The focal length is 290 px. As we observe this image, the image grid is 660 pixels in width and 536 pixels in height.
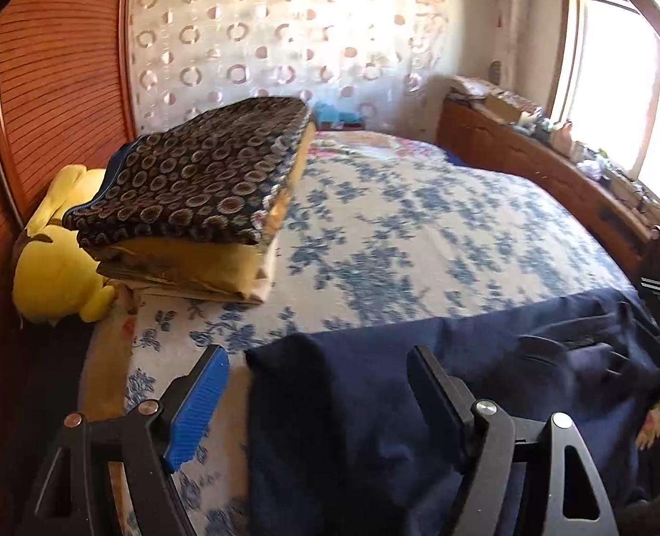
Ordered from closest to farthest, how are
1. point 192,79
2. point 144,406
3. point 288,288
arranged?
point 144,406 → point 288,288 → point 192,79

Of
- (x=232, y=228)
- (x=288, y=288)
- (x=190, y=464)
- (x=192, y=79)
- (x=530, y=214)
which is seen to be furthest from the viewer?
(x=192, y=79)

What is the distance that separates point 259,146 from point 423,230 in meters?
0.170

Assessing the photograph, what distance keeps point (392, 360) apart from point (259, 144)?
0.202m

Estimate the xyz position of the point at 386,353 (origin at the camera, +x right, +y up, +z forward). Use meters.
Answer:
(0.032, -0.047, 0.154)

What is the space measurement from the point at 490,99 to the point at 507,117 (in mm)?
201

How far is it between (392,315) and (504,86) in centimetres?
231.8

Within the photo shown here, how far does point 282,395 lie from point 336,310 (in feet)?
0.228

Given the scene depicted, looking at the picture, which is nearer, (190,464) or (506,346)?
(190,464)

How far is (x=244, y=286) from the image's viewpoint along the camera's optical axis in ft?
0.562

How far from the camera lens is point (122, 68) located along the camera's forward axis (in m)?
0.660

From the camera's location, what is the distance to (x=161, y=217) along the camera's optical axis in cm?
15.3

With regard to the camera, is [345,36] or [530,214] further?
[345,36]

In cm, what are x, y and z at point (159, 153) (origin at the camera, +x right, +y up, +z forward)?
(-15.3, 10.5, 21.5)

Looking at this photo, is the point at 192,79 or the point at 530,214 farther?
the point at 192,79

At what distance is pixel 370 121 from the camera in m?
1.923

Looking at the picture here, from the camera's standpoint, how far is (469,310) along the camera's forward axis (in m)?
0.200

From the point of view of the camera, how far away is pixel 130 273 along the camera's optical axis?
0.176 meters

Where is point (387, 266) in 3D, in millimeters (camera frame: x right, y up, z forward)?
(45, 2, 226)

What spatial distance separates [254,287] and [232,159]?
0.362ft

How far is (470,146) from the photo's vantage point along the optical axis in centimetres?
176.3

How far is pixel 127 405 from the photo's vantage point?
0.117 m

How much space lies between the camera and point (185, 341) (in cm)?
15.5
